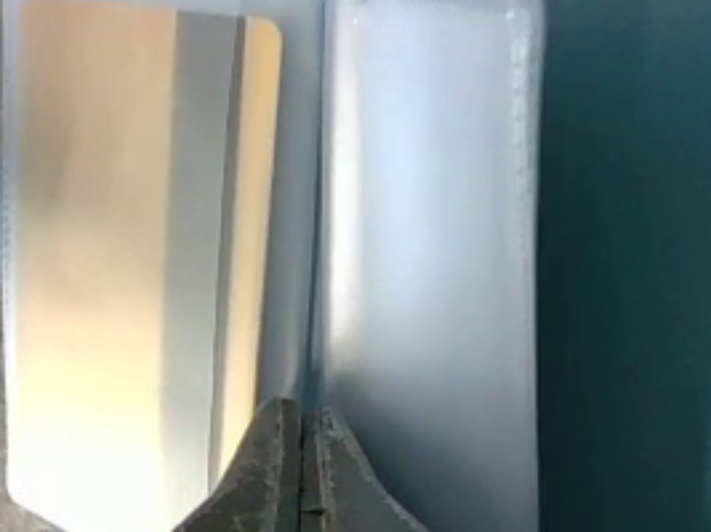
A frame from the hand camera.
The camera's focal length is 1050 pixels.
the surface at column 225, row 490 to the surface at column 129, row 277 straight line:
2.5 inches.
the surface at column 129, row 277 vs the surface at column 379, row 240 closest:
The surface at column 379, row 240.
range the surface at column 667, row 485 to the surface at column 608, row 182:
1.3 inches.
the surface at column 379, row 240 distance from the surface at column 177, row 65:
1.7 inches.
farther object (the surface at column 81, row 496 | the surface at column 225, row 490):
The surface at column 81, row 496.
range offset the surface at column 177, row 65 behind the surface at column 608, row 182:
1.6 inches.
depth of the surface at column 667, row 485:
4.2 inches.
